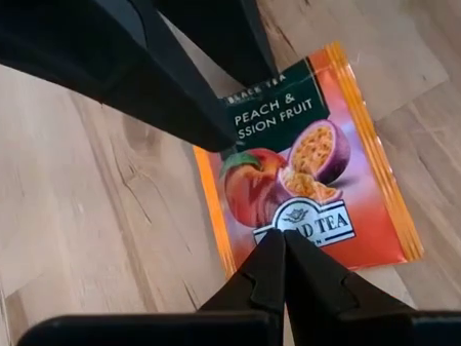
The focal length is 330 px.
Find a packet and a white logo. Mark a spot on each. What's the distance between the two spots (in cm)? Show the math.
Packet: at (303, 179), depth ~ 10.7 cm
White logo: at (322, 221), depth ~ 10.3 cm
Gap in the image plane ~ 1.4 cm
Depth gap = 10.7 - 10.3 = 0.4 cm
Total distance = sqrt(gap in the image plane**2 + depth gap**2) = sqrt(1.4**2 + 0.4**2) = 1.5 cm
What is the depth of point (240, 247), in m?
0.11
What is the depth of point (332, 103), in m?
0.11
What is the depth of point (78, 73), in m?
0.08
